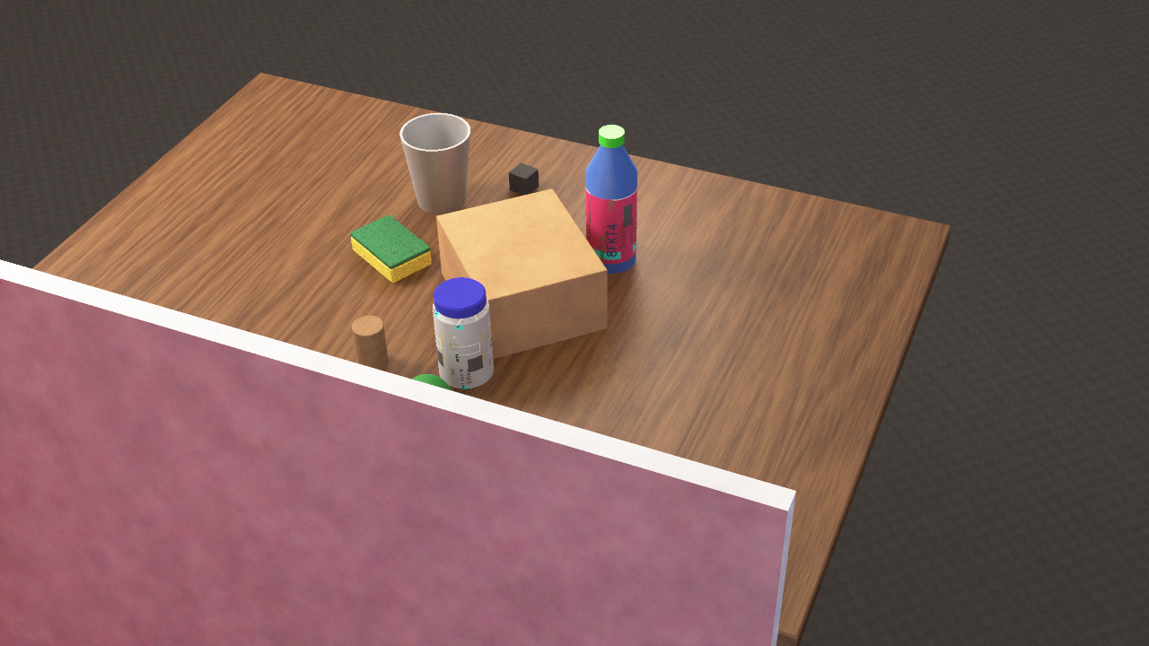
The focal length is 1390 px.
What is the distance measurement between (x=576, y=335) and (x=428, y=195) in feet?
1.026

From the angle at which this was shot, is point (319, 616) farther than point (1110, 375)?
No

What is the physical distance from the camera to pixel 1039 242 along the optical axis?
290.1 cm

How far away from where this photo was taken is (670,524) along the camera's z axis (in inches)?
39.52

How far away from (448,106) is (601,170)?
178.1cm

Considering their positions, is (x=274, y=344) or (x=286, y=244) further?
(x=286, y=244)

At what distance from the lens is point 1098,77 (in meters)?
3.405

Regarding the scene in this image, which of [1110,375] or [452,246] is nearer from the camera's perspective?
[452,246]

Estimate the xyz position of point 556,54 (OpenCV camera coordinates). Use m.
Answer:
(-0.044, -0.682, 3.532)

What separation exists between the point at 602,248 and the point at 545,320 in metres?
0.151

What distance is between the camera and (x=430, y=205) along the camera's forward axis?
181.0 cm

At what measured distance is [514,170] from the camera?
1.843 metres

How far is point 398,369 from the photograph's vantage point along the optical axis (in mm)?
1589

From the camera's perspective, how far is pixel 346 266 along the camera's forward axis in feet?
5.699

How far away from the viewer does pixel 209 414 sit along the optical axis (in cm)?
115.3

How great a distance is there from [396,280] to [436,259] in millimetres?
64

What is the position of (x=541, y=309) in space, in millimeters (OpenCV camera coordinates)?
(-37, -16, 1579)
